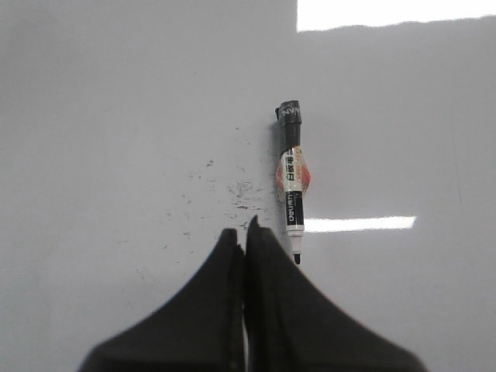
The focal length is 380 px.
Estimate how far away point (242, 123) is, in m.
0.353
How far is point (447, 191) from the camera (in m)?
0.335
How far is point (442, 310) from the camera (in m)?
0.315
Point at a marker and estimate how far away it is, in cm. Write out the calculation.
Pixel: (291, 174)
Edge pixels: (282, 103), (302, 237)
Size in pixels = sqrt((302 - 282)^2 + (237 - 103)^2) = 135 px
Real size: about 11.4 cm
Distance from the camera = focal length * real size / size in pixels = 380 * 11.4 / 135 = 32.1 cm
